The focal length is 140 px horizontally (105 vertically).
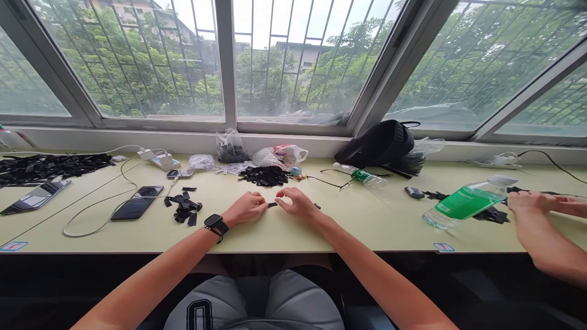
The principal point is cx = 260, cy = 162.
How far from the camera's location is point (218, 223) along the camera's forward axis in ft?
1.11

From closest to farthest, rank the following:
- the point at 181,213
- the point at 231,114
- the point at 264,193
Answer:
the point at 181,213 < the point at 264,193 < the point at 231,114

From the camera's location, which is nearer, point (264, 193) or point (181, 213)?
point (181, 213)

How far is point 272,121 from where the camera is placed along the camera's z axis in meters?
1.00

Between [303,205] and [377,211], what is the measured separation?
11.73 inches

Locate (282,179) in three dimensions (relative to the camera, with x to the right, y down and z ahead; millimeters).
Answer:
(89, 95, 590)

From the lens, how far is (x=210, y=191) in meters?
0.51

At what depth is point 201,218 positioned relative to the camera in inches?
16.04

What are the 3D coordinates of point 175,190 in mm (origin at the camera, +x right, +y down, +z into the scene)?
(-300, 133, 503)

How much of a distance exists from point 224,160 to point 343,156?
0.58m

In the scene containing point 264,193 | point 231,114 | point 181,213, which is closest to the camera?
point 181,213

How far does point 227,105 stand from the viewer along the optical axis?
0.67 metres

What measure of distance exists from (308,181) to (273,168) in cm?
16.3

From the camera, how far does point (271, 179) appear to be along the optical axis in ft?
1.90

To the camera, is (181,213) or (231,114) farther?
(231,114)

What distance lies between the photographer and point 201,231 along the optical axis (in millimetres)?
324

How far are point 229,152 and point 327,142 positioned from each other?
580 millimetres

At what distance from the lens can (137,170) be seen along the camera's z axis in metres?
0.62

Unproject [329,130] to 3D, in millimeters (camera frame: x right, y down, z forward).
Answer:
(396, -240, 826)

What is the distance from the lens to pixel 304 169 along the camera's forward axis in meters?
0.69

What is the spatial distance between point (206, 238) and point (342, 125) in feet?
2.99

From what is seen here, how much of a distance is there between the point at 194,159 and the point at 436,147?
41.75 inches
